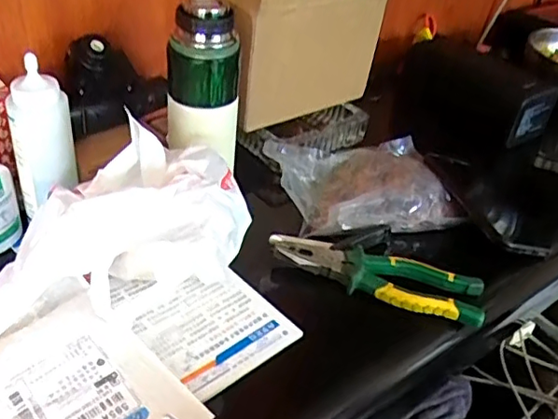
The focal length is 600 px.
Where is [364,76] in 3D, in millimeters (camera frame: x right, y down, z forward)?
(108, -168, 761)

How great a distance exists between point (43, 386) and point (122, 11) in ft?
1.30

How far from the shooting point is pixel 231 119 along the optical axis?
568mm

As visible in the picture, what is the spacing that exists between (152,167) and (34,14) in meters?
0.23

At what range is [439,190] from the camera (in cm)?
62.1

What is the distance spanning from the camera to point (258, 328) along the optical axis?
50.0 centimetres

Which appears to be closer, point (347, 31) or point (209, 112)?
point (209, 112)

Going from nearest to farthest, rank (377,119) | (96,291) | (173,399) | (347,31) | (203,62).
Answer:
(173,399)
(96,291)
(203,62)
(347,31)
(377,119)

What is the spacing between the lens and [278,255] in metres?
0.56

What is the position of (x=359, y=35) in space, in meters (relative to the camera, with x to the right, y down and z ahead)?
(0.094, -0.203, 0.704)

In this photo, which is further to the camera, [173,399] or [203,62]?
[203,62]

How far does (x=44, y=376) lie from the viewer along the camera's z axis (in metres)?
0.43

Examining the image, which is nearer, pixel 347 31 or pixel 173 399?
pixel 173 399

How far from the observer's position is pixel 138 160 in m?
0.48

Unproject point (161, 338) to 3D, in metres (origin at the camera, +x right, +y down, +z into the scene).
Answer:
(-0.095, 0.104, 0.478)

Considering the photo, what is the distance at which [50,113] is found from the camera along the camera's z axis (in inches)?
20.47

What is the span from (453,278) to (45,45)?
0.46 meters

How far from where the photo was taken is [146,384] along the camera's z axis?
1.396 feet

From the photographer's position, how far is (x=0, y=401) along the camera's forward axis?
0.42m

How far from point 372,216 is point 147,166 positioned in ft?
0.74

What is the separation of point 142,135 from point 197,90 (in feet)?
0.28

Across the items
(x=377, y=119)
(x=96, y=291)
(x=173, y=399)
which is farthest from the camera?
(x=377, y=119)

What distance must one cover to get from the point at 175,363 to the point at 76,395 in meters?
0.08
